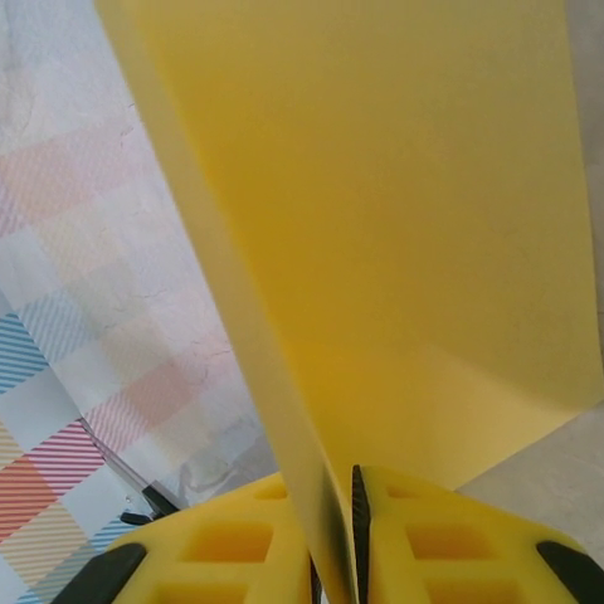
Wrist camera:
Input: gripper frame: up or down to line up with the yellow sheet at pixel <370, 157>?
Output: up
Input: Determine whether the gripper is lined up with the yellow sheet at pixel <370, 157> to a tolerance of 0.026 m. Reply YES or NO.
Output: NO.
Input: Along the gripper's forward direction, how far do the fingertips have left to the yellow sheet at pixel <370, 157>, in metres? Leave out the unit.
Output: 0.028
